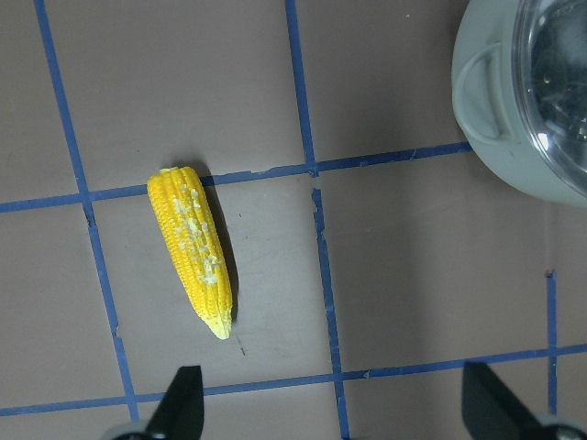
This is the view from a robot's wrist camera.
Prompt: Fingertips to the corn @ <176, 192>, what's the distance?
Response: 27.9cm

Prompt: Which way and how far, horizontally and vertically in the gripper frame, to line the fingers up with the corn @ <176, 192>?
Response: 12.5cm to the left, 5.8cm up

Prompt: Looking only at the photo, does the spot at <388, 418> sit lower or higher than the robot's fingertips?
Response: lower

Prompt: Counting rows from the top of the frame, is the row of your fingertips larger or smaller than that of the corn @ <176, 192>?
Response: larger

